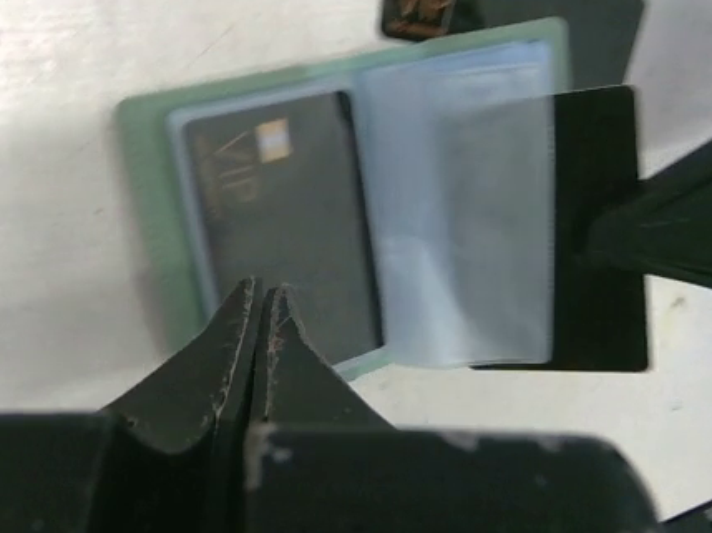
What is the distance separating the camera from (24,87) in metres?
0.161

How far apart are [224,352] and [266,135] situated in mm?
105

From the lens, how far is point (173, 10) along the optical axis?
17.4 cm

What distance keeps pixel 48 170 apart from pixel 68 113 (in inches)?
0.64

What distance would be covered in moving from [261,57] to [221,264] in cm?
6.3

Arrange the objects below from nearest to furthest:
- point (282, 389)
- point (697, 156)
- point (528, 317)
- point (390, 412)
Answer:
point (282, 389) → point (697, 156) → point (528, 317) → point (390, 412)

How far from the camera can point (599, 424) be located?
29.2 centimetres

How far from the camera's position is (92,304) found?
0.594 ft

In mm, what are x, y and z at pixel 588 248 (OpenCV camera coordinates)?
(64, -5, 188)

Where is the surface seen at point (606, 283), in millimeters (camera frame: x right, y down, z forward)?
(70, 4, 192)

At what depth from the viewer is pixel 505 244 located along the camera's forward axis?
20.1 centimetres

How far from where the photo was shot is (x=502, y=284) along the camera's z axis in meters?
0.204

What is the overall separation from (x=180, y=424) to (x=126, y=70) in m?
0.130

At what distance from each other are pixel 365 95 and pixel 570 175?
0.212 feet

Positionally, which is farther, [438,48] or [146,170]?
[438,48]

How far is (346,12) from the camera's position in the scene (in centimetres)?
19.9

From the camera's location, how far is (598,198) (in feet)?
0.614

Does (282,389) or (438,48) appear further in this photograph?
(438,48)

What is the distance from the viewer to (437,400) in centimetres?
24.8

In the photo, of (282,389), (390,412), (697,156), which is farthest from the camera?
(390,412)

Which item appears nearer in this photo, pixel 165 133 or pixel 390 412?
pixel 165 133

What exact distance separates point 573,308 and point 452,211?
0.147 feet

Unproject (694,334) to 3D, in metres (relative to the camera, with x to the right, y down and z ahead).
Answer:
(0.150, 0.030, 0.309)
